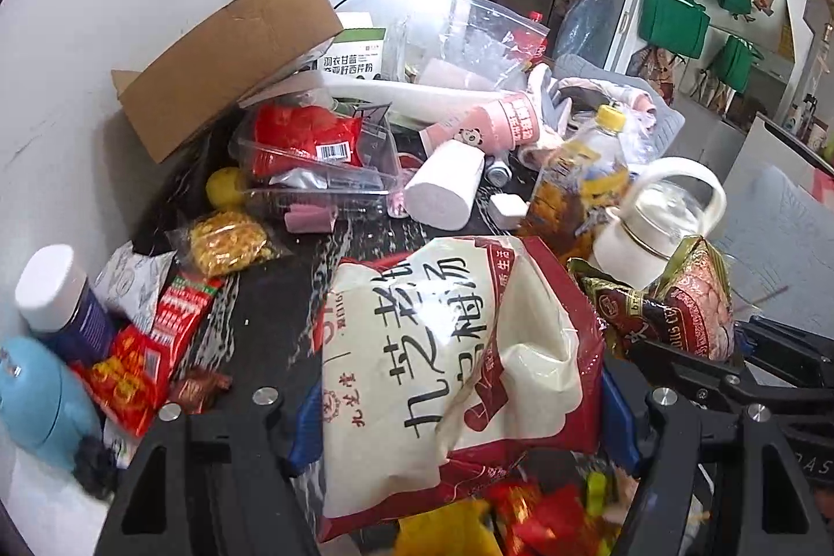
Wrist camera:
<question>Moving the white-and-red bag near (x=461, y=352) toward the cream kettle near (x=657, y=212): is that a move to the left or to the right in this view?</question>
<answer>right</answer>
<question>To place the paper roll near (x=441, y=188) at the cream kettle near (x=657, y=212), which direction across the image would it travel, left or right?</question>
<answer>right</answer>
<question>Please say whether the paper roll near (x=441, y=188) is too wide for gripper fingers that open to 50 mm. Yes or no?</question>
<answer>Yes</answer>
<question>i need to know: does the white-and-red bag near (x=461, y=352) go farther from the camera or closer to the camera when it's moved to the cream kettle near (x=657, y=212)?</question>
<answer>farther</answer>
<question>To be at the paper roll near (x=441, y=188), must the white-and-red bag near (x=461, y=352) go farther from the camera or closer to it?</question>
<answer>farther</answer>
